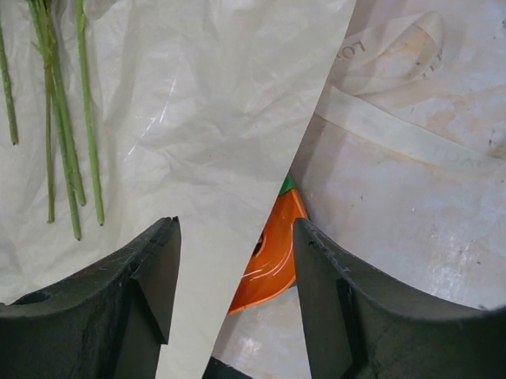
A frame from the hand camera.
### Hey, is the cream ribbon near (346, 110) within 4 in of your fingertips right now?
(A) No (B) Yes
A

